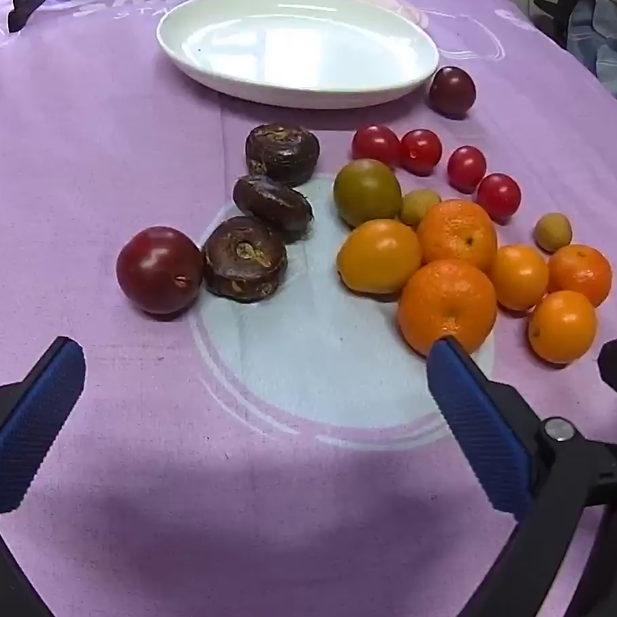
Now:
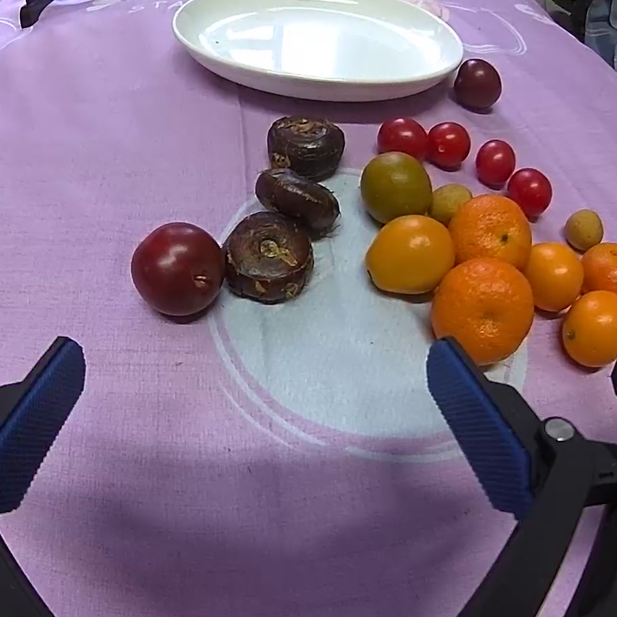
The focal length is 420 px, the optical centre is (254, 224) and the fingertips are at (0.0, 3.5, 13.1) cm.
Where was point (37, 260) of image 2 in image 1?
[28, 262]
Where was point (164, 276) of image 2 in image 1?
[147, 277]
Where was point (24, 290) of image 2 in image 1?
[16, 291]
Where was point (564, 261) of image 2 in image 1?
[530, 263]
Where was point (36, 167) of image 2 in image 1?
[26, 172]
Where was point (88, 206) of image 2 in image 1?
[75, 209]
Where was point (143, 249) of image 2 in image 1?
[127, 252]
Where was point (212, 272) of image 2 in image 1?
[191, 272]
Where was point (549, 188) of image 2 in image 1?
[518, 192]
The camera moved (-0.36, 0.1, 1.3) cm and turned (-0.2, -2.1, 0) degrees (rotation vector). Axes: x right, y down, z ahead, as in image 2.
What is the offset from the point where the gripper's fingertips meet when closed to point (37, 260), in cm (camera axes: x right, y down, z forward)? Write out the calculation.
In image 1: (28, 262)
Lens distortion: too large to triangulate
Depth by eye: about 20.2 cm
Right of the camera: about -11.6 cm
Down from the camera: about 1.9 cm
From the fingertips = (right, down, depth) - fingertips = (-11.6, 1.9, 20.2) - (0.0, 3.5, 13.1) = (-11.6, -1.6, 7.1) cm
Between the fingers? no
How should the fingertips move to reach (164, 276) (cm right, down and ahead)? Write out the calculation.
In image 1: (147, 277)
Lens distortion: small
With the camera's turn undone = (147, 277) rotated by (0.2, 2.1, 0) degrees = (163, 275)
Shift in x = 163 - 164 = -1 px, too small to triangulate
Depth by eye: about 16.3 cm
Right of the camera = (x - centre x) * depth / focal length = (164 - 254) * 16.3 / 420 = -3.5 cm
Down from the camera = (y - centre y) * depth / focal length = (276 - 224) * 16.3 / 420 = 2.0 cm
From the fingertips = (right, down, depth) - fingertips = (-3.5, 2.0, 16.3) - (0.0, 3.5, 13.1) = (-3.5, -1.5, 3.2) cm
Between the fingers? no
